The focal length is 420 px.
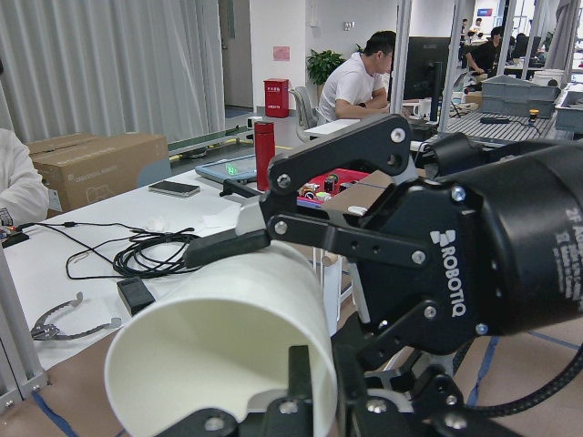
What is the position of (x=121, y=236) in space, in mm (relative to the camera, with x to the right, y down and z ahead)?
(-446, 41, 1096)

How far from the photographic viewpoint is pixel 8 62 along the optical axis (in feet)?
9.887

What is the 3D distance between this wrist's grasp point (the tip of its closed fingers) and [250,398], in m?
0.044

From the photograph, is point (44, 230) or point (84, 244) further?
point (44, 230)

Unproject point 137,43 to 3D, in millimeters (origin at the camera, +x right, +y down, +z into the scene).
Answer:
(-1409, -1595, 3797)

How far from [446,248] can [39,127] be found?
12.394 feet

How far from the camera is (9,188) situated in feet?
4.297

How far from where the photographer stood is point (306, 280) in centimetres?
18.0

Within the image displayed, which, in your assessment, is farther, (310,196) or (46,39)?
(46,39)

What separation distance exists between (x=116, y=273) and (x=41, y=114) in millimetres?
2964

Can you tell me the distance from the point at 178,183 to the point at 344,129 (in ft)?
4.440

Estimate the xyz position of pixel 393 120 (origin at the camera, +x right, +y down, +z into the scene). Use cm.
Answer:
(3.9, -3.9, 16.4)

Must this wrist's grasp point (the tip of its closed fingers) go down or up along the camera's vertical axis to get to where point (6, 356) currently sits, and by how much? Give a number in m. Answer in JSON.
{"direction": "down", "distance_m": 0.098}

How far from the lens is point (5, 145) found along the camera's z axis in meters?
1.381

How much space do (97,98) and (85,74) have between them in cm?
21.3

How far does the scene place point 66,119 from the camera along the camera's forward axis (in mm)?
3431

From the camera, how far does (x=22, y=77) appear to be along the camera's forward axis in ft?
10.179

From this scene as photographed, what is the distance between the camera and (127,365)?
0.153m

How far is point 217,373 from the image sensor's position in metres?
0.191

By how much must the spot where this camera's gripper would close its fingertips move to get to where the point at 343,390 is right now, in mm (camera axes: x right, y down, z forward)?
(3, -7, -34)

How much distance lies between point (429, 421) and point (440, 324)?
0.265ft

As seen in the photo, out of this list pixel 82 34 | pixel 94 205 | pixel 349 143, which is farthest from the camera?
pixel 82 34

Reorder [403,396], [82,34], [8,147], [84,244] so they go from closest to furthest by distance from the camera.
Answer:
1. [403,396]
2. [84,244]
3. [8,147]
4. [82,34]

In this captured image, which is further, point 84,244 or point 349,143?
point 84,244

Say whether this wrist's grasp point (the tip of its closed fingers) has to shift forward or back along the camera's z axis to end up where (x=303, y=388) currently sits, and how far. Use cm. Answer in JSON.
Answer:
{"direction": "back", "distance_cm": 3.4}

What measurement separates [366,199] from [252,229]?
3.166 ft

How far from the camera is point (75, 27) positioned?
334.8 cm
